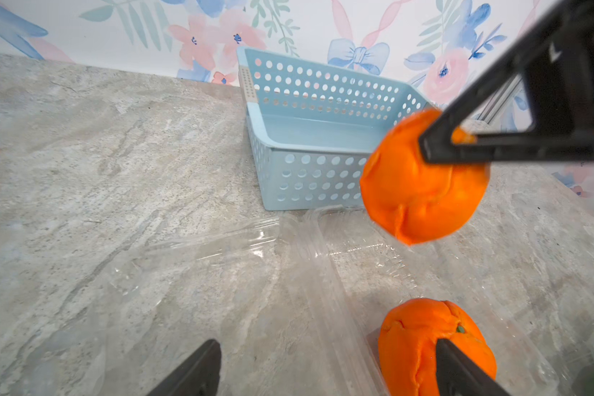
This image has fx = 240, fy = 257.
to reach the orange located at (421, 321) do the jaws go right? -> Yes.
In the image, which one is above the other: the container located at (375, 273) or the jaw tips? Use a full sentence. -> In the image, the container located at (375, 273) is above the jaw tips.
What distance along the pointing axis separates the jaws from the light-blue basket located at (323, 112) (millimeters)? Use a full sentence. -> The axial distance from the jaws to the light-blue basket located at (323, 112) is 376 millimeters.
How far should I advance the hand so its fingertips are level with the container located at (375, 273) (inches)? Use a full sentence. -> Counting only the direction the gripper points, the container located at (375, 273) is ahead of the jaw tips by 5.2 inches.
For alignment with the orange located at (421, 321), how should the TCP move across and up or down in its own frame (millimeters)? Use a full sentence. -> The sideways and vertical offset from the gripper's axis to the orange located at (421, 321) is 57 millimeters right and 38 millimeters down.
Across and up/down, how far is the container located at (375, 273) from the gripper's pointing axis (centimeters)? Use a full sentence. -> To center the container located at (375, 273) on the tool axis, the gripper moves 4.7 centimeters right and 7.9 centimeters down.
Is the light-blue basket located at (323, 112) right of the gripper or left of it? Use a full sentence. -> The light-blue basket located at (323, 112) lies to the gripper's left.
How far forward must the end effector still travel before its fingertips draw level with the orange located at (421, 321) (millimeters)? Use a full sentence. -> Ignoring sideways offset, the orange located at (421, 321) is ahead of the fingertips along the gripper's pointing direction by 43 millimeters.
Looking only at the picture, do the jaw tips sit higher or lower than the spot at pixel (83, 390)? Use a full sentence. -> The jaw tips are higher in the picture.
